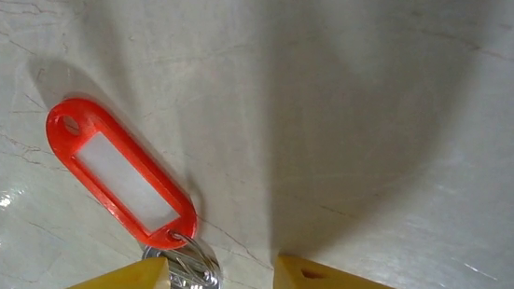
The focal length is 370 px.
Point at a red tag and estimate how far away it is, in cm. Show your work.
Location: (93, 146)
Edges: (55, 106), (177, 232)
Size in the image = sqrt((177 - 55)^2 + (232 - 106)^2) = 175 px
Real size ≈ 4.5 cm
Distance = focal length * real size / size in the image = 370 * 4.5 / 175 = 9.5 cm
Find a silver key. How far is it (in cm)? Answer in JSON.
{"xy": [195, 272], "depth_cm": 10.6}
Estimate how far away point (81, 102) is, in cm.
8.7
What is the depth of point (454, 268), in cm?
7.2
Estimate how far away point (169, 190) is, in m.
0.09
